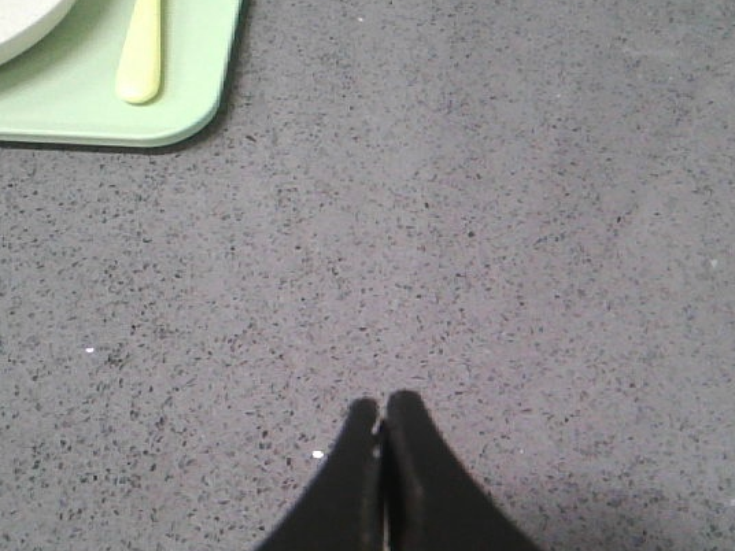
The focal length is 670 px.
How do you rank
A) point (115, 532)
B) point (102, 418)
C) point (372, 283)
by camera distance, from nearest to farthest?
point (115, 532), point (102, 418), point (372, 283)

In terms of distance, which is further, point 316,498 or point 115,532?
point 115,532

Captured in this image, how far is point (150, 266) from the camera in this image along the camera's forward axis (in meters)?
0.307

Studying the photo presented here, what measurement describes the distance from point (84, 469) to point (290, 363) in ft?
0.281

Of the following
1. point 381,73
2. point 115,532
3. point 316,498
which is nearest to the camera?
point 316,498

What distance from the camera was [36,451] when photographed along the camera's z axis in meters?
0.263

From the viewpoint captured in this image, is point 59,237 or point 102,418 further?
point 59,237

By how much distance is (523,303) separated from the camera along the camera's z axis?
0.985 ft

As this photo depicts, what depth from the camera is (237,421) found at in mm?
270

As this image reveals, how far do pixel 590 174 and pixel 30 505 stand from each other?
0.936 ft

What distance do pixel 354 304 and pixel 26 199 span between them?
0.166 m

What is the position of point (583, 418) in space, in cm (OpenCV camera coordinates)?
(8.7, 5.8, 27.2)

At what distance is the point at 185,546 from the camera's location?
0.805ft

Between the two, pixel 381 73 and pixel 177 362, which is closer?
pixel 177 362

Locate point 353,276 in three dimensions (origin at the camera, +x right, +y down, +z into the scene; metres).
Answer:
(-0.007, 0.000, 0.306)

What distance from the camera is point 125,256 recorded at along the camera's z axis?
310mm

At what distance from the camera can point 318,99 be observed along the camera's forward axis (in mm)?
365

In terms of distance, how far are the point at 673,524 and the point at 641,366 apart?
63 mm

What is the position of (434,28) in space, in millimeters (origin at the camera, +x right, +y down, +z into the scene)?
(39, -147, 398)

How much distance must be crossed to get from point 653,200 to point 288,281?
18.4cm

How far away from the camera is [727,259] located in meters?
0.315

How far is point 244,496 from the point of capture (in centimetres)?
25.4

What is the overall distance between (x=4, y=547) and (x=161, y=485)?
0.181 ft
